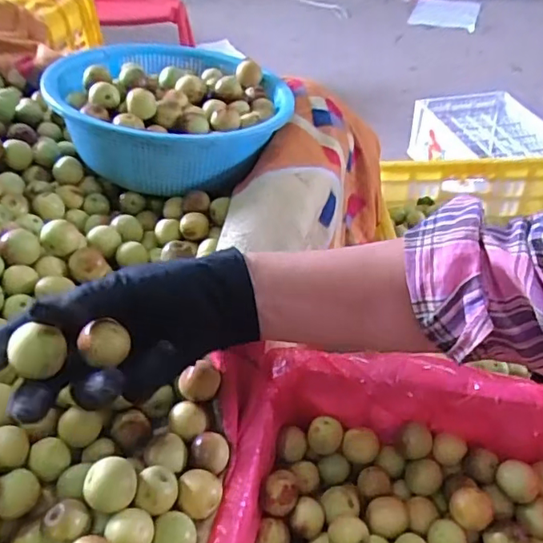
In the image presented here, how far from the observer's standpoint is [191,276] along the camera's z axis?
34.0 cm

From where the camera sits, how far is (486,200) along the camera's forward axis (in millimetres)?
952

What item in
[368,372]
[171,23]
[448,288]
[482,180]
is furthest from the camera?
[171,23]

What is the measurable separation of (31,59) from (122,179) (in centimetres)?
30.3

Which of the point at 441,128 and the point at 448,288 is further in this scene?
the point at 441,128

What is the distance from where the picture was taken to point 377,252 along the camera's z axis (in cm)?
37.3

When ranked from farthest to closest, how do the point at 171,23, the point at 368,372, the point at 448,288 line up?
the point at 171,23 > the point at 368,372 > the point at 448,288

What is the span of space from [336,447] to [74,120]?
1.292 feet

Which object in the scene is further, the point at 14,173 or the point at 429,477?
the point at 14,173

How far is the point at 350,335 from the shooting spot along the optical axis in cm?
36.7

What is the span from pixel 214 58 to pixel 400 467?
552 millimetres

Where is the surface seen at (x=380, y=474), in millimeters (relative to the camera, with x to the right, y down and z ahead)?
(91, 169, 453)

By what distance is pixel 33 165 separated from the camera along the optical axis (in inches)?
23.17

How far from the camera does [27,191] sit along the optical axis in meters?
0.559

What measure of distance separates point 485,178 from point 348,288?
2.196 feet

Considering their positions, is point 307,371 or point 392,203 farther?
point 392,203

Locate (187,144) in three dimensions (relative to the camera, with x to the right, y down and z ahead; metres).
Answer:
(-0.079, -0.120, 0.513)

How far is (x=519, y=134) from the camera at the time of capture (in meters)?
1.380

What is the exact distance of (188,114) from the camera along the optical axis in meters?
0.557

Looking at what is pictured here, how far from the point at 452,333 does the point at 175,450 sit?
20.2 centimetres

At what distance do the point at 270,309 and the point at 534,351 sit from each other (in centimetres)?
16.7

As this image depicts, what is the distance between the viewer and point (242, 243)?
0.478 meters

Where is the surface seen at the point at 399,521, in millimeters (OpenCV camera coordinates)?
(99, 195, 424)
